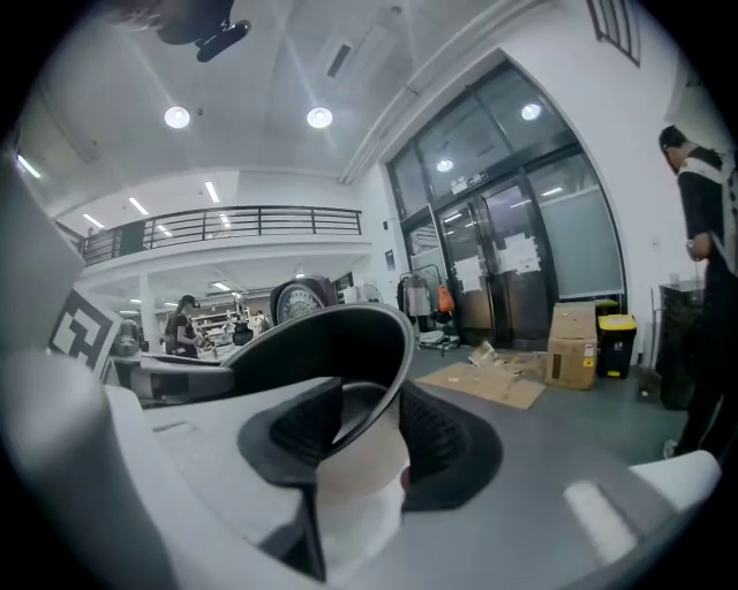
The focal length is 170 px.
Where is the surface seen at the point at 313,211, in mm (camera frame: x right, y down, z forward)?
(-1463, -2139, 3973)

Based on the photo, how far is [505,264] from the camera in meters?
2.121

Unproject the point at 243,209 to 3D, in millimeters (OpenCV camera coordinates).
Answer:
(-2867, -1977, 3153)

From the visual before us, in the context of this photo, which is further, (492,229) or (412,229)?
(412,229)

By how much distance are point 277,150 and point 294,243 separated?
2.329m

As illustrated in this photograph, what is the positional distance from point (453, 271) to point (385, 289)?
174.7 centimetres

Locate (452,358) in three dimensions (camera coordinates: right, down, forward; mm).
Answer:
(1225, 939, 2430)

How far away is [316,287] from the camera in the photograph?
0.366 m

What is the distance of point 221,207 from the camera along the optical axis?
9.441ft

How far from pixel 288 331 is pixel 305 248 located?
3.911 metres

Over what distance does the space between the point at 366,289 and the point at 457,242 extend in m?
2.410

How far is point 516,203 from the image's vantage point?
5.932 ft

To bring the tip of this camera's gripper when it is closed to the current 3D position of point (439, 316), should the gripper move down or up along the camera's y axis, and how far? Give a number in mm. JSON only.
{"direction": "down", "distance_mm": 272}

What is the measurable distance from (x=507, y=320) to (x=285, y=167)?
574.7 cm

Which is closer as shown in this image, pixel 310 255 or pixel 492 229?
pixel 492 229

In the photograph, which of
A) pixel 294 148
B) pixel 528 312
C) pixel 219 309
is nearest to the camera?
pixel 528 312

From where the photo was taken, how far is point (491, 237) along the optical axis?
222.1cm

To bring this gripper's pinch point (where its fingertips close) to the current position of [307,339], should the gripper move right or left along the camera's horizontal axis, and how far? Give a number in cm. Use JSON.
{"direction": "left", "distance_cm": 6.5}

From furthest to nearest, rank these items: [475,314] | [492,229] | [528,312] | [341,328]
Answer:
[475,314] → [492,229] → [528,312] → [341,328]

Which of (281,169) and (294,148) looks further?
(281,169)

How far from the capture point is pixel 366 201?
4343 millimetres

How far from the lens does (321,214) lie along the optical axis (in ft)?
13.449

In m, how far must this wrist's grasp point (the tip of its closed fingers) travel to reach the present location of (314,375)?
0.104

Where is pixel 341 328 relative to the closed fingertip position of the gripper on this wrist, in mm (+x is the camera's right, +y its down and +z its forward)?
(-24, -19, 74)

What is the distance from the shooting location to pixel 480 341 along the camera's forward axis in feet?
8.616

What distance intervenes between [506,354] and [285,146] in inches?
228.42

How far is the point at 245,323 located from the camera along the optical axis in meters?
2.635
